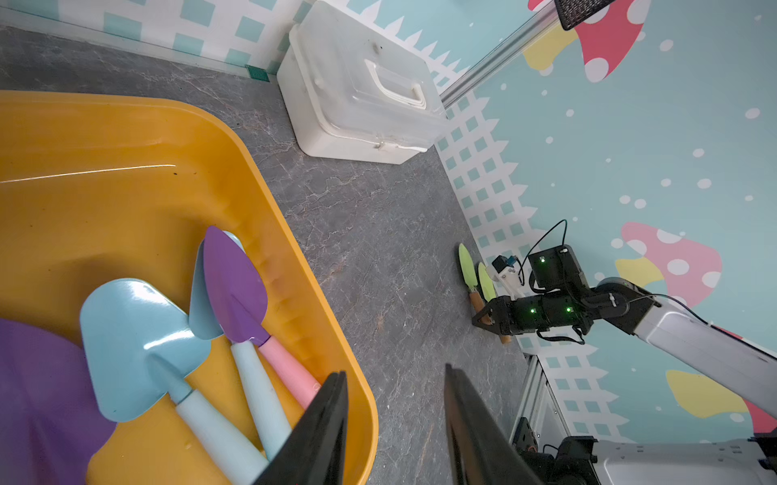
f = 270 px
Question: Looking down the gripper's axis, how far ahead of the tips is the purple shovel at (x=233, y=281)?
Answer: About 152 mm.

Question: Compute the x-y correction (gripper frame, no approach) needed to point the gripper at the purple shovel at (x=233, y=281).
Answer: It's 153 mm to the left and 67 mm down in the gripper's frame.

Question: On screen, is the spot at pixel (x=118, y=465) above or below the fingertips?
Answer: The spot at pixel (x=118, y=465) appears below the fingertips in the picture.

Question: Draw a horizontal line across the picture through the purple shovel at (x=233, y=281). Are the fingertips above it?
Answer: No.

